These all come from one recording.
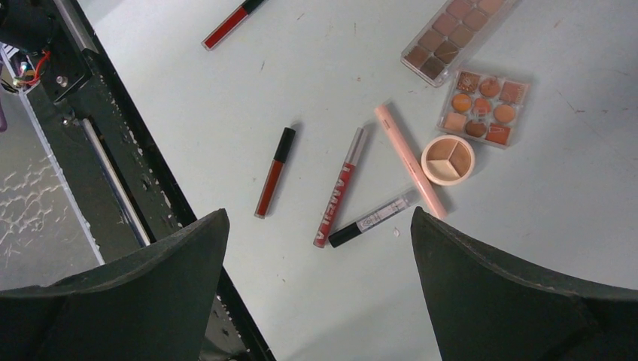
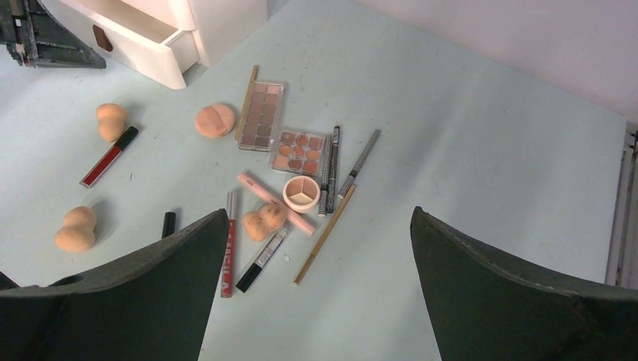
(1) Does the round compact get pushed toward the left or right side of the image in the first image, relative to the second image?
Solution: Right
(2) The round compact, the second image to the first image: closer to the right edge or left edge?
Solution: Right edge
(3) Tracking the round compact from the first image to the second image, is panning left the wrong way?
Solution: No
